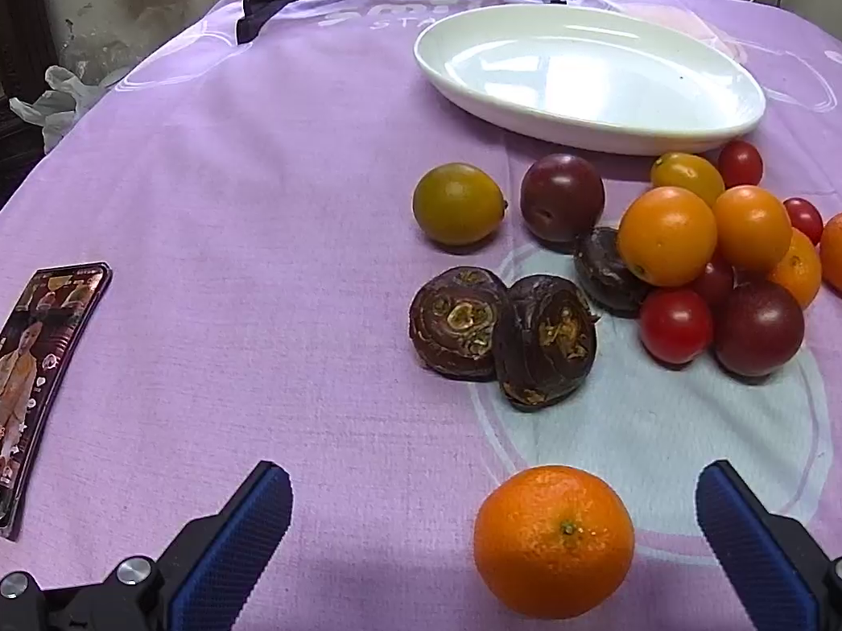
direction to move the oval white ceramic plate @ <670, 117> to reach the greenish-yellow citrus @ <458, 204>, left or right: left
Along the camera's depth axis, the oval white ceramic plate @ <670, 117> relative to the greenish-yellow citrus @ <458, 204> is farther.
